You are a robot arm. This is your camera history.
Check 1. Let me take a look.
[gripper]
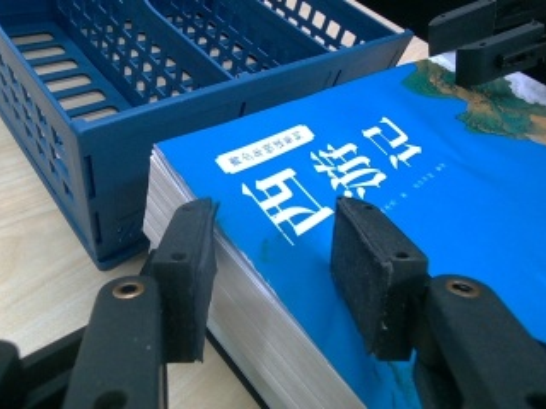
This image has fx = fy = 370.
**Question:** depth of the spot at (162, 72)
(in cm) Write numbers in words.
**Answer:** twenty-three centimetres

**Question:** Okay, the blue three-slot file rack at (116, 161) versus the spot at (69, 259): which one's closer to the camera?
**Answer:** the blue three-slot file rack at (116, 161)

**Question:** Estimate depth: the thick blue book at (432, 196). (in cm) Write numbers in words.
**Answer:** fifteen centimetres

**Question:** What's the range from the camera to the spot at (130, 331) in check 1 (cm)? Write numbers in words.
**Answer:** six centimetres

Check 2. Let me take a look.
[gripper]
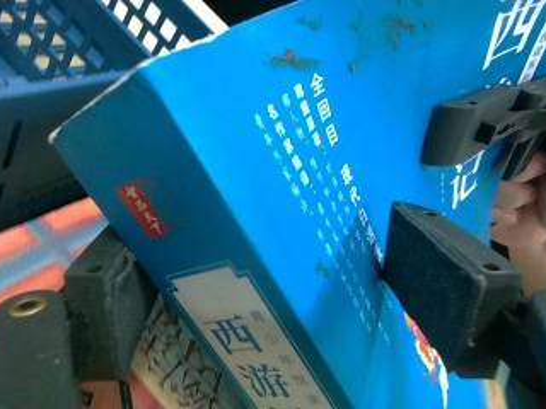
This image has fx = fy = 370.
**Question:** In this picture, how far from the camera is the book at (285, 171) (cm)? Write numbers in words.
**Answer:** nine centimetres

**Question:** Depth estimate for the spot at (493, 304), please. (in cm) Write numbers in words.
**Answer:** seven centimetres

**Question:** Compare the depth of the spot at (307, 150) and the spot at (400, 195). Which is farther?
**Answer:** the spot at (400, 195)

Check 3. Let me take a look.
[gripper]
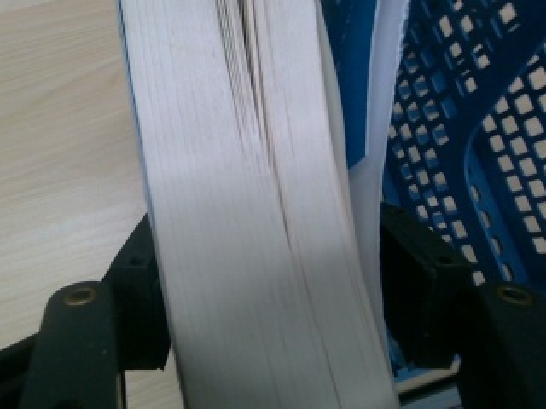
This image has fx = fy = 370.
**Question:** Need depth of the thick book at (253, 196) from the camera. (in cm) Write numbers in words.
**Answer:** nine centimetres

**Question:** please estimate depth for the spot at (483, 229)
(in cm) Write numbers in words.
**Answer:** twenty-four centimetres

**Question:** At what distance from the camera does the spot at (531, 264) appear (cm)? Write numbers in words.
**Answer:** thirty-two centimetres

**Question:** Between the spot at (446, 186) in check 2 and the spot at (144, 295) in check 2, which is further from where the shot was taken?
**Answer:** the spot at (446, 186) in check 2

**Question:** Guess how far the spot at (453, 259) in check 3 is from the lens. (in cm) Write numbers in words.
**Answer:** eight centimetres

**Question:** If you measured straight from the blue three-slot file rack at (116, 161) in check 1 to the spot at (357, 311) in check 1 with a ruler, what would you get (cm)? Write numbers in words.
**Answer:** eleven centimetres

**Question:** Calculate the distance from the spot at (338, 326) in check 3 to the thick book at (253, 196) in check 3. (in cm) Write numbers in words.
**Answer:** three centimetres

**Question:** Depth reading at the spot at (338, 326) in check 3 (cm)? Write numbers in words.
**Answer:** seven centimetres

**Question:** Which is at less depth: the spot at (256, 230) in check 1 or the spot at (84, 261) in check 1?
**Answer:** the spot at (256, 230) in check 1

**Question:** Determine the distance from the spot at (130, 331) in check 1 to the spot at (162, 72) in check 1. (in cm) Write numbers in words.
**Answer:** twenty-one centimetres

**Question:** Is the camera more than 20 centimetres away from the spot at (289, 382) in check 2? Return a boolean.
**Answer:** false

